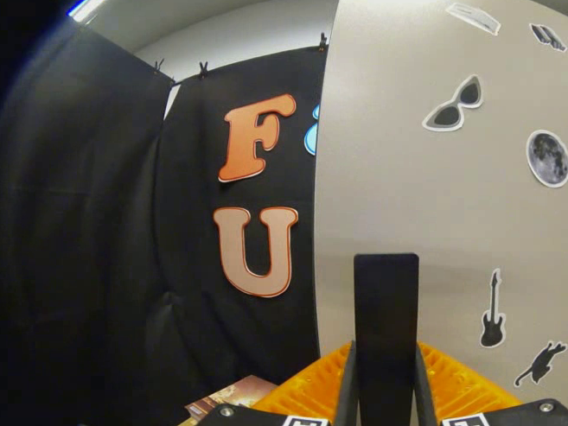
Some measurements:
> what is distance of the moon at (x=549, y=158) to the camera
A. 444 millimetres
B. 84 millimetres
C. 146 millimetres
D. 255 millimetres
C
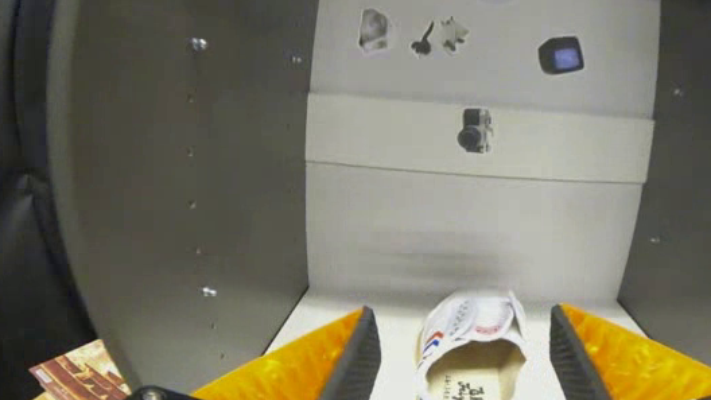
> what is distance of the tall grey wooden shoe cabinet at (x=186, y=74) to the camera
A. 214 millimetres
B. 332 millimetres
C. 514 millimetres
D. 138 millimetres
A
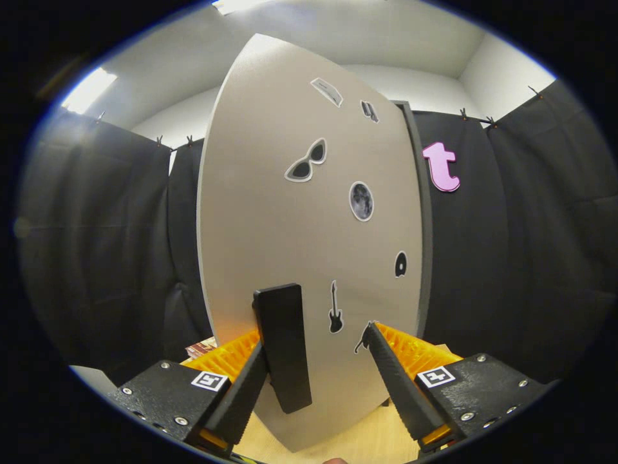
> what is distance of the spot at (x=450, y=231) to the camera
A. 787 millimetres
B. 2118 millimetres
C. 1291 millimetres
A
